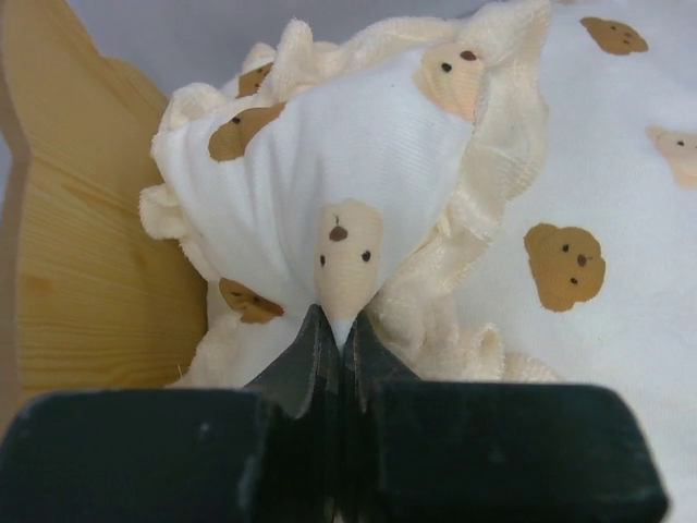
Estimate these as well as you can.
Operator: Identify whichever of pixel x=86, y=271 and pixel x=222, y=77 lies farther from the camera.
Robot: Pixel x=222, y=77
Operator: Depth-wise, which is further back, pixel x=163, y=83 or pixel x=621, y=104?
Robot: Pixel x=163, y=83
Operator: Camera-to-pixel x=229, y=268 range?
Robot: 7 inches
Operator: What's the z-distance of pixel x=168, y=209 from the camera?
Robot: 7 inches
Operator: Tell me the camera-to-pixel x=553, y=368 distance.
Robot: 7 inches
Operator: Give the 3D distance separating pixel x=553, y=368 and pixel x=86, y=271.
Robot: 8 inches
